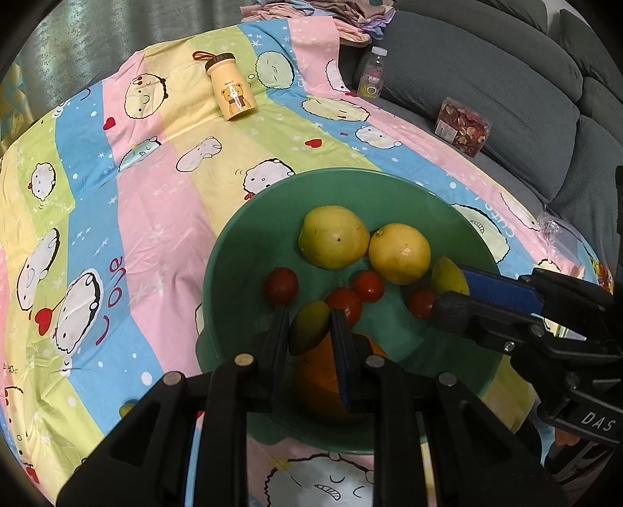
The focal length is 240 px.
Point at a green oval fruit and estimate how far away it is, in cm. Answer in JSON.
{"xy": [310, 324], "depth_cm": 11.1}
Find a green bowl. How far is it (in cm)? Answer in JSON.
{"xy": [256, 241], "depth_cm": 18.1}
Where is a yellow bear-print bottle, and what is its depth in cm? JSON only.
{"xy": [232, 90], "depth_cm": 34.4}
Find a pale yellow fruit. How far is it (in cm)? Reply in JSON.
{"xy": [399, 252], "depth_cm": 18.8}
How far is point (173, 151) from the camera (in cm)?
33.2
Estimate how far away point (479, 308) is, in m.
0.08
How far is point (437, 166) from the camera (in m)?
0.35
